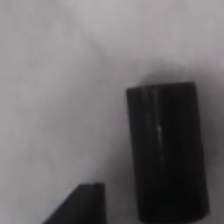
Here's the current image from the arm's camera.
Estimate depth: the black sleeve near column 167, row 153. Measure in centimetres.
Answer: 11.1 cm
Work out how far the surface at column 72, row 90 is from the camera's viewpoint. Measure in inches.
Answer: 5.0 in
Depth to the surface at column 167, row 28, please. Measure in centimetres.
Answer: 12.6 cm
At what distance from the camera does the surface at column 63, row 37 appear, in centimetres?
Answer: 12.6 cm
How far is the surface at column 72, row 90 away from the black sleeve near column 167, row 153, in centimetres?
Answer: 3.1 cm
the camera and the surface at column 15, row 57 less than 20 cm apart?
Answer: Yes
